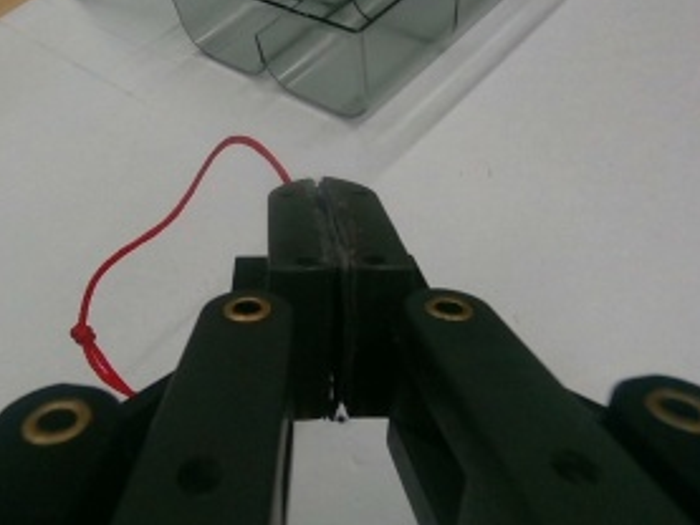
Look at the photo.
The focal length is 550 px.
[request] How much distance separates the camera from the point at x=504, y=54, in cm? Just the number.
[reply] 24.6
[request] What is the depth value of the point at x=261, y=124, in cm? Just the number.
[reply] 23.8
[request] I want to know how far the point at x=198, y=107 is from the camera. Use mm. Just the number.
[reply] 250
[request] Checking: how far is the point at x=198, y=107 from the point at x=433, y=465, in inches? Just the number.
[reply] 8.5
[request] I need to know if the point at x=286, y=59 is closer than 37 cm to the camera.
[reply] Yes.
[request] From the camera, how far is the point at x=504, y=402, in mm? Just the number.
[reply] 63
